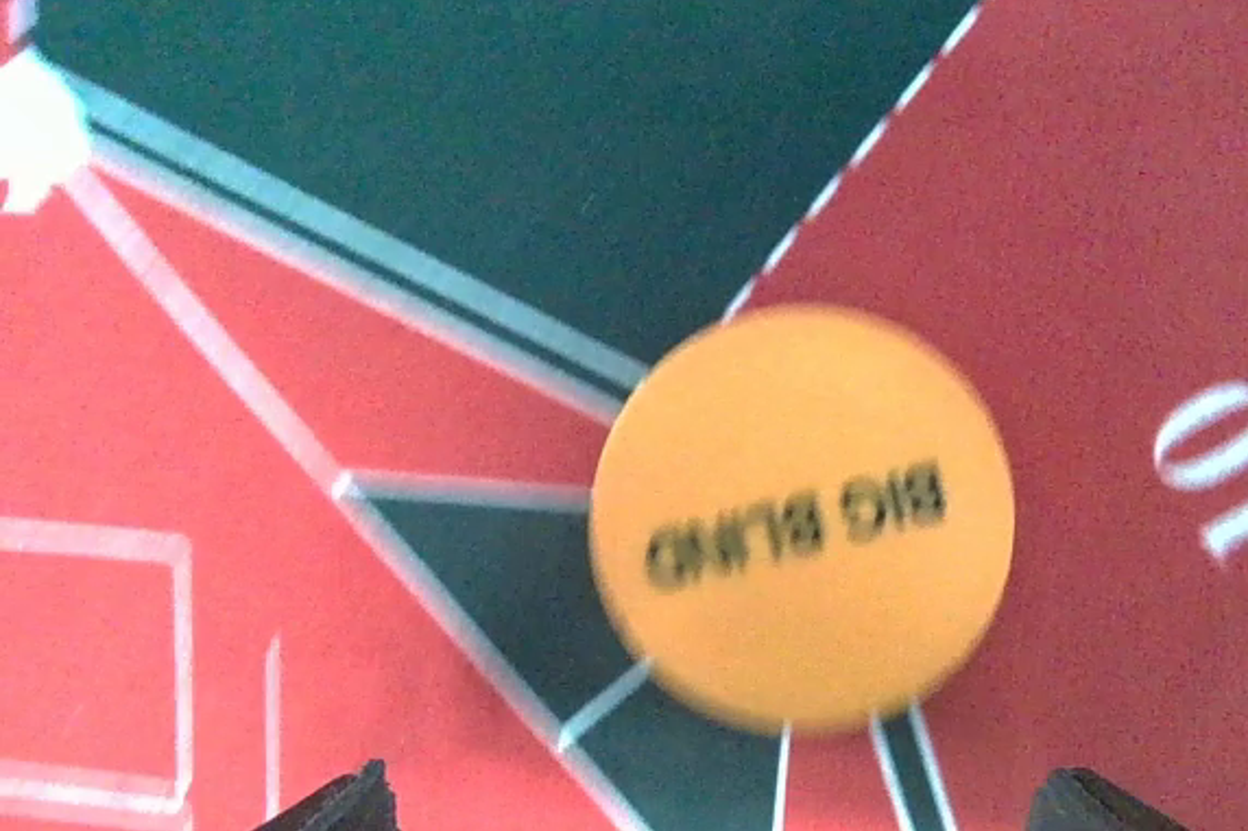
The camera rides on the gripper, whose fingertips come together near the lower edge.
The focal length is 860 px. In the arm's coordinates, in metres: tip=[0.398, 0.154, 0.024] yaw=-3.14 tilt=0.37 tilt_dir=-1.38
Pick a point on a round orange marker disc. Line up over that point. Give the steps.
Round orange marker disc: pixel (801, 496)
Going straight down, the gripper lands at: (720, 775)
Gap right in the picture ≈ 0.009 m
Gap up in the picture ≈ 0.035 m
Picture right, in the arm's axes = (cos(yaw), sin(yaw)) = (cos(-3.14), sin(-3.14)) = (-1.000, -0.002)
Picture up, in the arm's axes = (-sin(yaw), cos(yaw)) = (0.002, -1.000)
Move = gap right × picture right + gap up × picture up = 0.009 × (-1.000, -0.002) + 0.035 × (0.002, -1.000) = (-0.009, -0.035) m
Goal = tip + move = (0.398, 0.154) + (-0.009, -0.035) = (0.389, 0.119) m
Distance to move = √((-0.009)² + (-0.035)²) = 0.036 m
Already lined up (within 0.02 m)? 0.036 ≥ 0.02, so no
